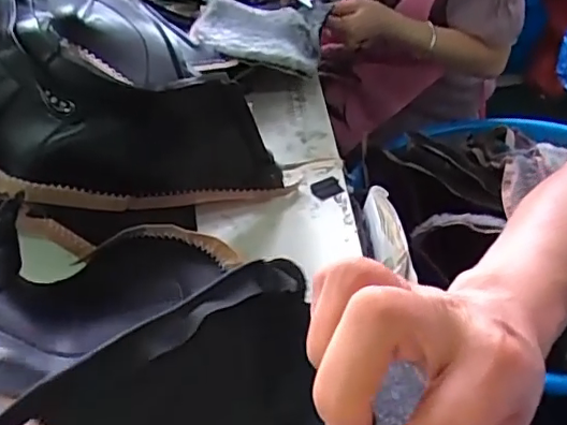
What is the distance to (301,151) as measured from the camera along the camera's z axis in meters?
0.703

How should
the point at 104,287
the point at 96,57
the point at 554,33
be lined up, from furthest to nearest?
the point at 554,33 → the point at 96,57 → the point at 104,287

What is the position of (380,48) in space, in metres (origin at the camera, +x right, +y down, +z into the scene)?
(0.164, -0.276, 0.985)

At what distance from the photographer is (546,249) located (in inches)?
12.43

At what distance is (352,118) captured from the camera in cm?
103.7

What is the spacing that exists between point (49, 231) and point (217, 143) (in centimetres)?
15.8

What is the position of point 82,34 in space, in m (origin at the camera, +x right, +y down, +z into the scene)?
(-0.196, -0.174, 0.589)

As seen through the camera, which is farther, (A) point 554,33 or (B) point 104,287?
(A) point 554,33

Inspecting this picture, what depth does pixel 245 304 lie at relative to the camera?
0.242 metres

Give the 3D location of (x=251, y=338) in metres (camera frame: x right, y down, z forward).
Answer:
(-0.012, 0.048, 0.237)

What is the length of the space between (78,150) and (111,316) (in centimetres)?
15.0

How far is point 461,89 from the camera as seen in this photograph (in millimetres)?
1014

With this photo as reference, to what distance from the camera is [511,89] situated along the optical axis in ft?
6.188

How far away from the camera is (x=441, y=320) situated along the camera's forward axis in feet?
0.670

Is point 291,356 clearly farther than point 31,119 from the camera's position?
No

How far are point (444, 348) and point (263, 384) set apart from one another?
0.071 metres

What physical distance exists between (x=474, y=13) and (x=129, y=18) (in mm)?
513

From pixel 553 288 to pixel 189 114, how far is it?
1.049ft

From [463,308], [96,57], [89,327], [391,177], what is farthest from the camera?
[391,177]

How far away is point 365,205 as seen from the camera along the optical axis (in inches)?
23.90

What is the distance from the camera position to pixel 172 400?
9.13 inches

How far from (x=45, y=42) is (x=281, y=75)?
0.342m

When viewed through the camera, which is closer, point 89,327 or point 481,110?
point 89,327
